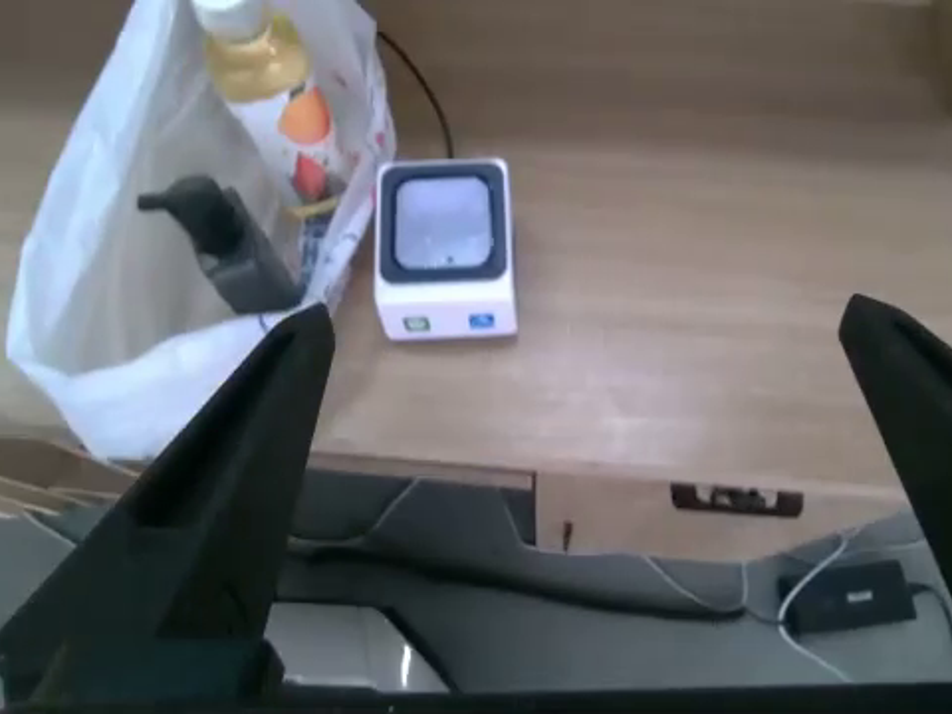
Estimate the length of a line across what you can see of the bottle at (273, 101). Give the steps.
Real size ≈ 5.5 cm
Opposite edges: (239, 116), (315, 84)
Size in the image = √((315 − 239)² + (116 − 84)²) = 82 px
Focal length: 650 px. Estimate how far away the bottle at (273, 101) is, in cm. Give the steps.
Depth = focal length × real size / size in the image = 650 × 5.5 / 82 = 43.6 cm
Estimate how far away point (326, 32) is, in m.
0.50
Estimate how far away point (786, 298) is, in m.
0.50
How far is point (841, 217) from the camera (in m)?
0.53
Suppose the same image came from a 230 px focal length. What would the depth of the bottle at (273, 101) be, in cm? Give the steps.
Depth = focal length × real size / size in the image = 230 × 5.5 / 82 = 15.4 cm
